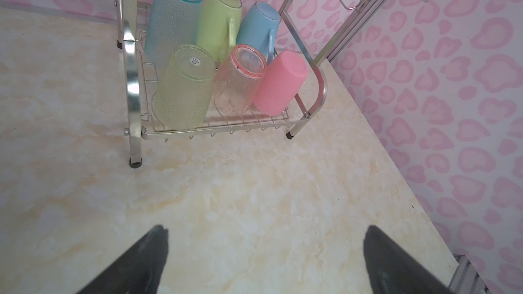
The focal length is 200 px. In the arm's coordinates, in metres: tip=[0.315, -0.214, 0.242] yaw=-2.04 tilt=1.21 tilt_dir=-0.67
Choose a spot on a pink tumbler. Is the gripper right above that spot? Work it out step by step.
Pink tumbler: at (279, 82)
Going straight down, the gripper lands at: (172, 280)
Offset right in the image ≈ 0.087 m
Offset up in the image ≈ 0.253 m
Image right, in the arm's axes = (cos(yaw), sin(yaw)) = (cos(-2.04), sin(-2.04)) = (-0.452, -0.892)
Image up, in the arm's axes = (-sin(yaw), cos(yaw)) = (0.892, -0.452)
Move = offset right × image right + offset up × image up = 0.087 × (-0.452, -0.892) + 0.253 × (0.892, -0.452) = (0.186, -0.192) m
Goal = tip + move = (0.315, -0.214) + (0.186, -0.192) = (0.501, -0.406) m
Distance to move = √(0.186² + (-0.192)²) = 0.267 m
Lined up (within 0.02 m)? 0.267 ≥ 0.02, so no
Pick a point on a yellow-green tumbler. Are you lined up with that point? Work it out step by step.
Yellow-green tumbler: at (184, 89)
Going straight down, the gripper lands at: (172, 280)
Offset right in the image ≈ -0.051 m, ignoring height (the point only appears right of the landing spot because of the viewpoint)
Offset up in the image ≈ 0.166 m
Image right, in the arm's axes = (cos(yaw), sin(yaw)) = (cos(-2.04), sin(-2.04)) = (-0.452, -0.892)
Image up, in the arm's axes = (-sin(yaw), cos(yaw)) = (0.892, -0.452)
Move = offset right × image right + offset up × image up = -0.051 × (-0.452, -0.892) + 0.166 × (0.892, -0.452) = (0.171, -0.030) m
Goal = tip + move = (0.315, -0.214) + (0.171, -0.030) = (0.486, -0.244) m
Distance to move = √(0.171² + (-0.030)²) = 0.174 m
Lined up (within 0.02 m)? 0.174 ≥ 0.02, so no
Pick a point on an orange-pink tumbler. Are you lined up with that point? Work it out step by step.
Orange-pink tumbler: at (238, 77)
Going straight down, the gripper lands at: (172, 280)
Offset right in the image ≈ 0.013 m
Offset up in the image ≈ 0.224 m
Image right, in the arm's axes = (cos(yaw), sin(yaw)) = (cos(-2.04), sin(-2.04)) = (-0.452, -0.892)
Image up, in the arm's axes = (-sin(yaw), cos(yaw)) = (0.892, -0.452)
Move = offset right × image right + offset up × image up = 0.013 × (-0.452, -0.892) + 0.224 × (0.892, -0.452) = (0.194, -0.113) m
Goal = tip + move = (0.315, -0.214) + (0.194, -0.113) = (0.509, -0.327) m
Distance to move = √(0.194² + (-0.113)²) = 0.225 m
Lined up (within 0.02 m)? 0.225 ≥ 0.02, so no
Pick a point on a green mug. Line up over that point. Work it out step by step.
Green mug: at (219, 20)
Going straight down, the gripper lands at: (172, 280)
Offset right in the image ≈ -0.033 m, ignoring height (the point only appears right of the landing spot because of the viewpoint)
Offset up in the image ≈ 0.331 m
Image right, in the arm's axes = (cos(yaw), sin(yaw)) = (cos(-2.04), sin(-2.04)) = (-0.452, -0.892)
Image up, in the arm's axes = (-sin(yaw), cos(yaw)) = (0.892, -0.452)
Move = offset right × image right + offset up × image up = -0.033 × (-0.452, -0.892) + 0.331 × (0.892, -0.452) = (0.310, -0.120) m
Goal = tip + move = (0.315, -0.214) + (0.310, -0.120) = (0.625, -0.334) m
Distance to move = √(0.310² + (-0.120)²) = 0.332 m
Lined up before moving (within 0.02 m)? 0.332 ≥ 0.02, so no
